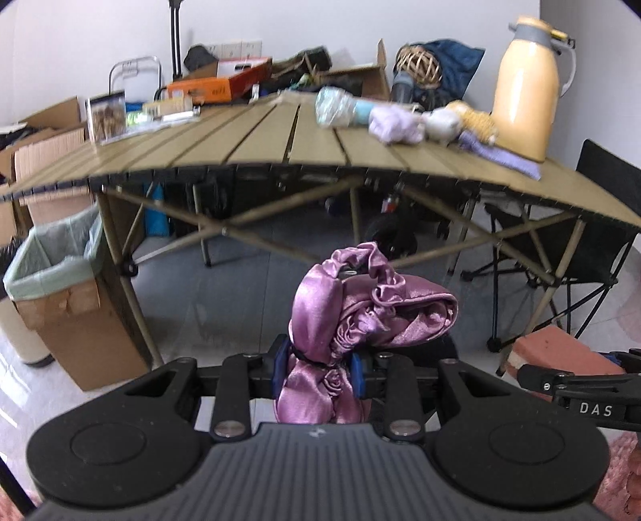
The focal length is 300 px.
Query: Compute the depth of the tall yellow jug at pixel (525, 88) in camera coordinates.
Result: The tall yellow jug at pixel (525, 88) sits about 0.397 m away.
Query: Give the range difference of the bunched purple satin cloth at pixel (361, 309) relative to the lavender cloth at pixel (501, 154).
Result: Just about -0.260 m.
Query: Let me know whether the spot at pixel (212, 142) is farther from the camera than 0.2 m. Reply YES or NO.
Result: YES.
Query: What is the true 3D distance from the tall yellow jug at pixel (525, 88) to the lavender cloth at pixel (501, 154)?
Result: Somewhere around 0.199 m.
